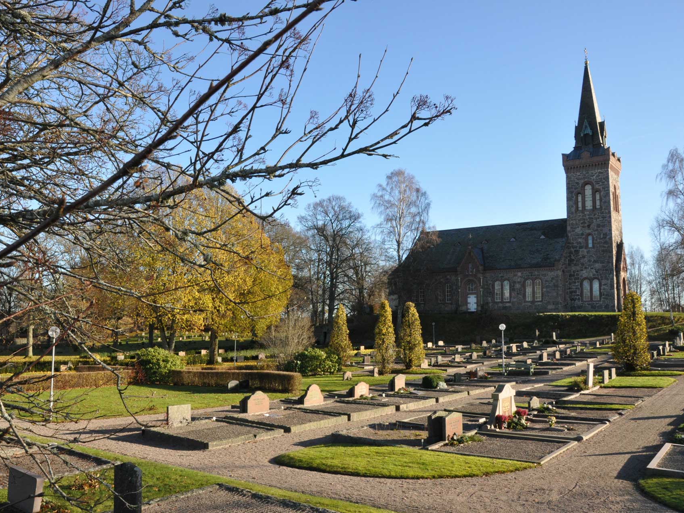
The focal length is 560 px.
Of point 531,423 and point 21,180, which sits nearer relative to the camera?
point 21,180

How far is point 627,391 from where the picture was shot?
22.9 m

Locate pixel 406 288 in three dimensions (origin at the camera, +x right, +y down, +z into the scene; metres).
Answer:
(6.47, 3.17, 55.67)

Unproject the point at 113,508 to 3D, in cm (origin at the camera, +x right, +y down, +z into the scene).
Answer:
(-339, 374, 817)

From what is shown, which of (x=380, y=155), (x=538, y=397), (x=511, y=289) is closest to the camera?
(x=380, y=155)

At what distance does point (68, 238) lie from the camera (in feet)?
15.4

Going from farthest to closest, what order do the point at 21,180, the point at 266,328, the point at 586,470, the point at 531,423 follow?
the point at 266,328
the point at 531,423
the point at 586,470
the point at 21,180

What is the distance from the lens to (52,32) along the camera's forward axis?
4.75 m

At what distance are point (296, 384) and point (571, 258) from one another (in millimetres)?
39515

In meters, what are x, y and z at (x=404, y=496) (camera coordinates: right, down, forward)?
(1.09, 4.22, 9.82)

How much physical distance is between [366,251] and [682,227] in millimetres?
28091

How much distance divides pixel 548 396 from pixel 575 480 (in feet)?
38.4

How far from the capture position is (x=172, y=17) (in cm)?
474

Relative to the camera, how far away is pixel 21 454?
1198cm

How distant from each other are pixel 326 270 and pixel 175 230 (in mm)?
50214

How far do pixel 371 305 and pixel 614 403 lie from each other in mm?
38824

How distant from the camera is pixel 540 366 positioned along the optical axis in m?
33.0

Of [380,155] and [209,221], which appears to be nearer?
[380,155]

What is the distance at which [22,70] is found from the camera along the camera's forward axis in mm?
5482

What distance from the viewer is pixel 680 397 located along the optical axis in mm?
20813

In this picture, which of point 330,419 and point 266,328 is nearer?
point 330,419

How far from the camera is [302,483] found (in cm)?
1073

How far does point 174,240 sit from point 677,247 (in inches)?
2071
